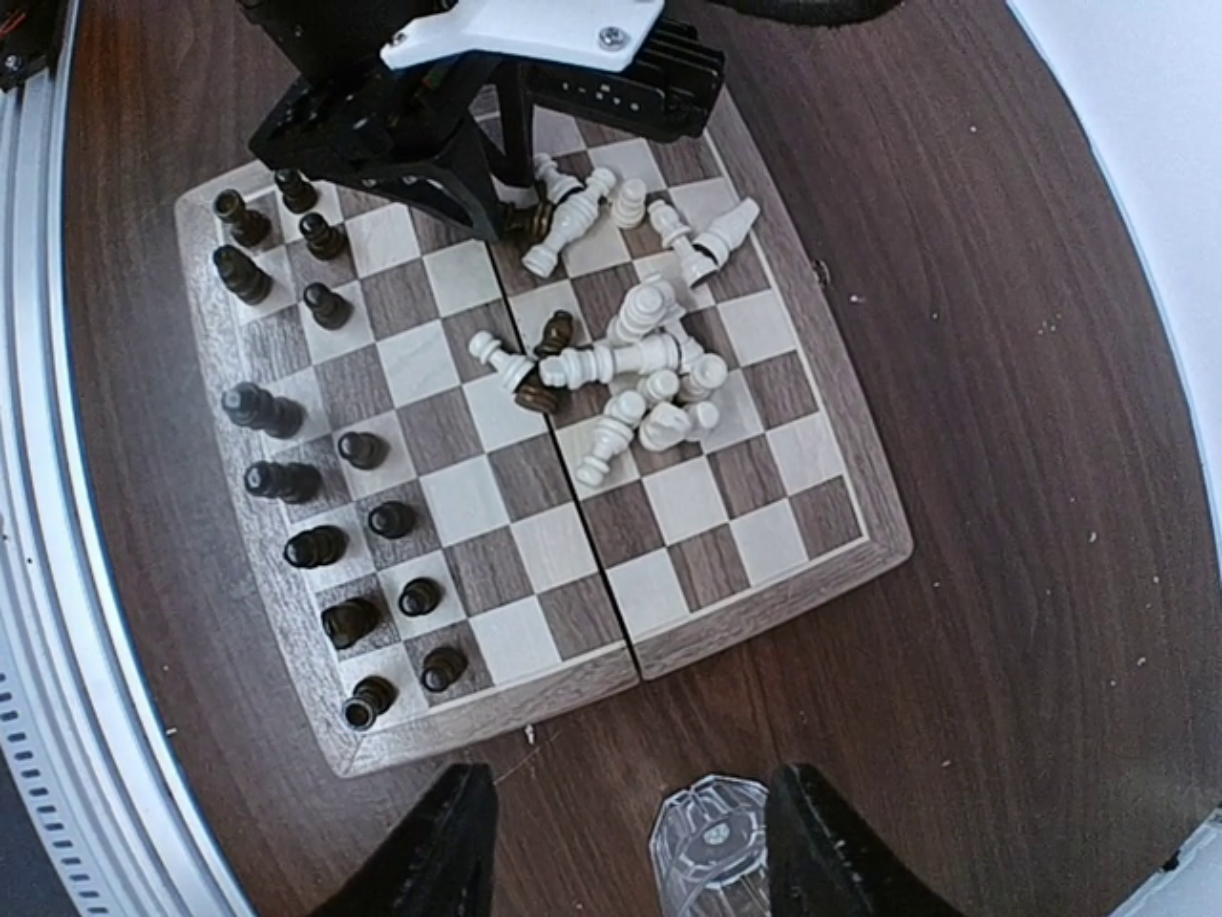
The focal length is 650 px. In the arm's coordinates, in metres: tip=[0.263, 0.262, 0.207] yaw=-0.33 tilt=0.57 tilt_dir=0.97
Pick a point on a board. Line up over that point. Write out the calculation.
Board: pixel (583, 593)
Going straight down, the gripper lands at: (560, 641)
Offset right in the image ≈ 0.010 m
Offset up in the image ≈ 0.020 m
Image right, in the arm's axes = (cos(yaw), sin(yaw)) = (cos(-0.33), sin(-0.33)) = (0.946, -0.324)
Image up, in the arm's axes = (-sin(yaw), cos(yaw)) = (0.324, 0.946)
Move = offset right * image right + offset up * image up = 0.010 * (0.946, -0.324) + 0.020 * (0.324, 0.946) = (0.016, 0.016) m
Target = tip + move = (0.263, 0.262) + (0.016, 0.016) = (0.279, 0.278) m
Distance to move = sqrt(0.016^2 + 0.016^2) = 0.023 m
Already lined up (within 0.02 m)? 0.023 >= 0.02, so no
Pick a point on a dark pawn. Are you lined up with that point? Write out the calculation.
Dark pawn: pixel (243, 277)
Going straight down, the gripper lands at: (560, 641)
Offset right in the image ≈ -0.134 m
Offset up in the image ≈ 0.148 m
Image right, in the arm's axes = (cos(yaw), sin(yaw)) = (cos(-0.33), sin(-0.33)) = (0.946, -0.324)
Image up, in the arm's axes = (-sin(yaw), cos(yaw)) = (0.324, 0.946)
Move = offset right * image right + offset up * image up = -0.134 * (0.946, -0.324) + 0.148 * (0.324, 0.946) = (-0.079, 0.183) m
Target = tip + move = (0.263, 0.262) + (-0.079, 0.183) = (0.184, 0.445) m
Distance to move = sqrt((-0.079)^2 + 0.183^2) = 0.199 m
Lined up (within 0.02 m)? 0.199 >= 0.02, so no
